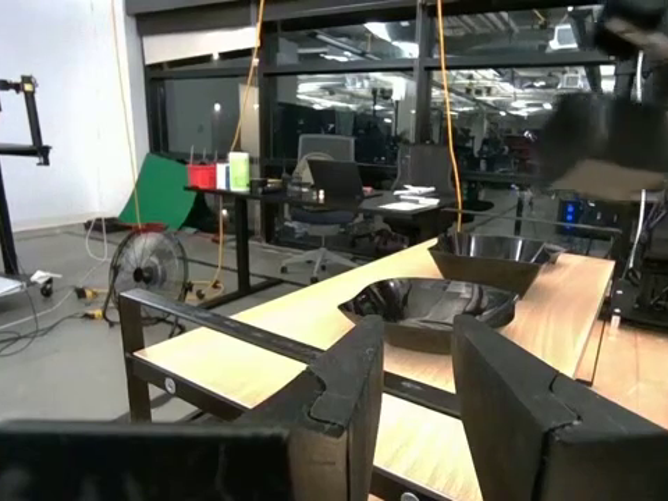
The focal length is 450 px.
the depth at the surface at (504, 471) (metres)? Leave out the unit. 0.07
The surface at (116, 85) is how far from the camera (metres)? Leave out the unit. 4.46
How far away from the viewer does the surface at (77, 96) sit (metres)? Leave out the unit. 4.19
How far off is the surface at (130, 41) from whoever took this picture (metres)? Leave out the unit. 4.64
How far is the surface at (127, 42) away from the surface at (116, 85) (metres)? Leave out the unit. 0.49
